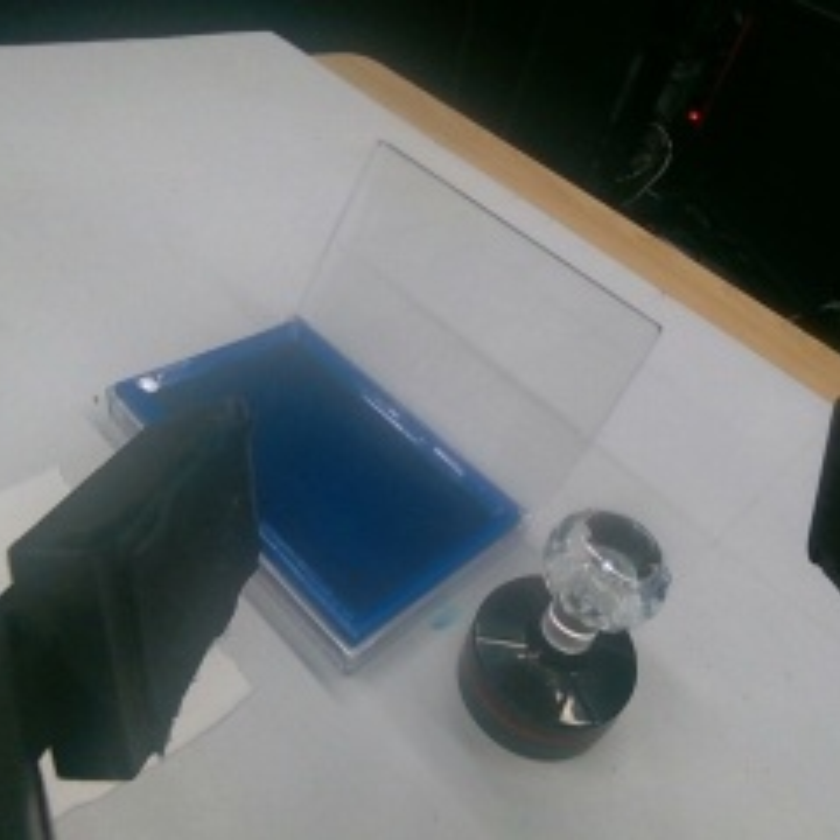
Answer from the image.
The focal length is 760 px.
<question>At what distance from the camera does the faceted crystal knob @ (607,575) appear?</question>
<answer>195 mm</answer>
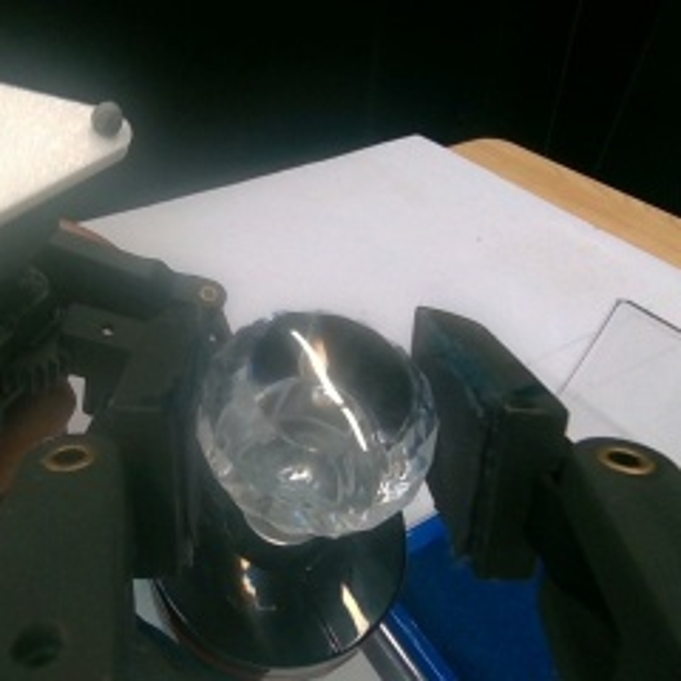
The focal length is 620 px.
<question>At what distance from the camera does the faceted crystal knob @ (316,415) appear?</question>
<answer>87 mm</answer>
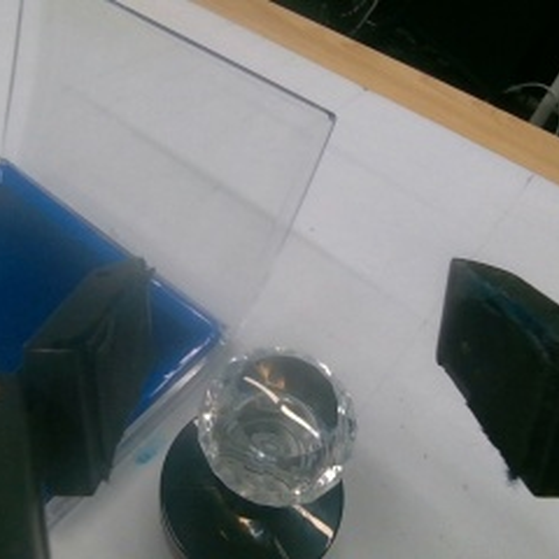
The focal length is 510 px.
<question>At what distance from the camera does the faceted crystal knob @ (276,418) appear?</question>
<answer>105 mm</answer>
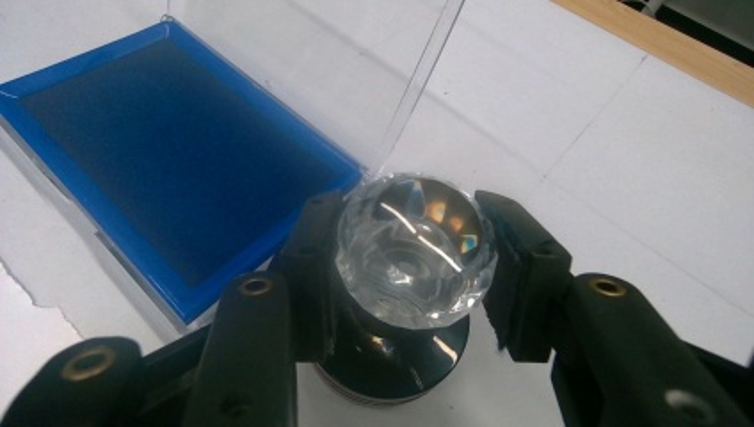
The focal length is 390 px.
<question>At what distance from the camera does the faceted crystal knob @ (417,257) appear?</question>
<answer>85 mm</answer>
